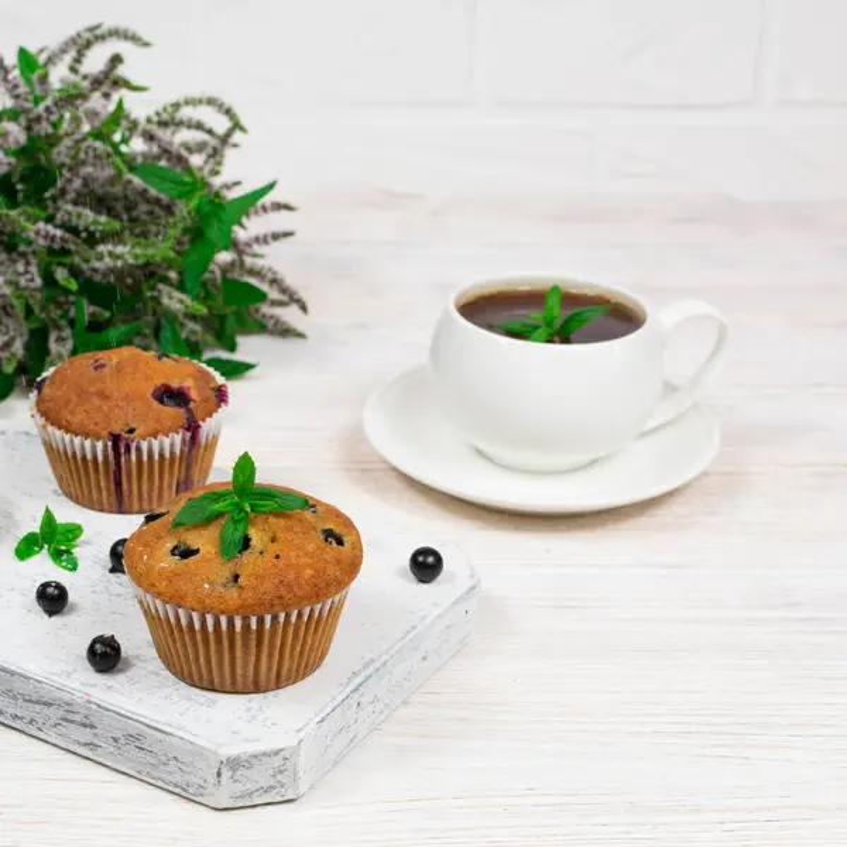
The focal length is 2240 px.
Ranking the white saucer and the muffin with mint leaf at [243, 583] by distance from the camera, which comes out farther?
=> the white saucer
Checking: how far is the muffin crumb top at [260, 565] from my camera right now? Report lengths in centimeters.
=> 74.0 centimeters
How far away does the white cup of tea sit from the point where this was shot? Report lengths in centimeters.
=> 88.3 centimeters
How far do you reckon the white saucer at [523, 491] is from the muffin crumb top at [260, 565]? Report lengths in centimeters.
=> 19.3 centimeters
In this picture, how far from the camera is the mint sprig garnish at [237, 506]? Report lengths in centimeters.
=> 75.2 centimeters
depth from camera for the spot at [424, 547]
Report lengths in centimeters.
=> 82.6 centimeters
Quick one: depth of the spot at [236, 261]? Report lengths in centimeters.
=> 106.8 centimeters
